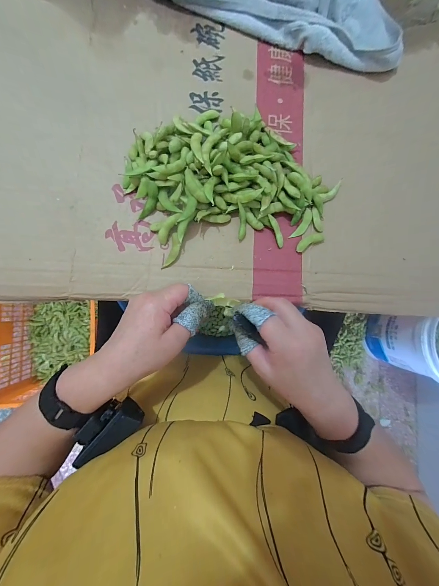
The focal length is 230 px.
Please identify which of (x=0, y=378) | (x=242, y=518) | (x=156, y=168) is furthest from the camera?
(x=0, y=378)

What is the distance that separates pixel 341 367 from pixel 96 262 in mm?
1131

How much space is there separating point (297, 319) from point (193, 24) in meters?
0.42

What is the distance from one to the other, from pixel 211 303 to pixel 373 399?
1197 mm

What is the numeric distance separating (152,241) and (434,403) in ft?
4.46

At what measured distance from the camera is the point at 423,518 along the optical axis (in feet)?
0.75

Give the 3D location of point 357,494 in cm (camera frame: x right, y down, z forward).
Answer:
(12.6, 18.3, 21.3)

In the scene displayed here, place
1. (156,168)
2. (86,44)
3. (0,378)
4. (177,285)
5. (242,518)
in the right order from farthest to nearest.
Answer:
(0,378) > (86,44) > (156,168) > (177,285) > (242,518)

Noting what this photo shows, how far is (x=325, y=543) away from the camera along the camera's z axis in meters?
0.17

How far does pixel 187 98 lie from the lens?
1.021 feet

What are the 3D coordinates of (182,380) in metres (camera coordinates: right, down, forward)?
(-0.054, 0.127, 0.338)

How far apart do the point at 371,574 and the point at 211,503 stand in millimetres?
119

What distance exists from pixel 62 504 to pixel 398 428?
54.20 inches

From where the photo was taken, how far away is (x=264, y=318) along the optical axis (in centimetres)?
22.9

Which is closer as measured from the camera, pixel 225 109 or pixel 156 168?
pixel 156 168

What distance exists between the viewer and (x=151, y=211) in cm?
29.4

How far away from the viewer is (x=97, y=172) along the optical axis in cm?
29.4

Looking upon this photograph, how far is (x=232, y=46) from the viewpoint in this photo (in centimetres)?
31.9

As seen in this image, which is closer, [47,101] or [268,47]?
[47,101]

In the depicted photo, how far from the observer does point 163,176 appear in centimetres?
27.8

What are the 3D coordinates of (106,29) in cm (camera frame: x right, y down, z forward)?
(-14.9, -34.4, 30.6)

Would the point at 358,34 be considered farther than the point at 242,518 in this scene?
Yes

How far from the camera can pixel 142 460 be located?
19.6 cm
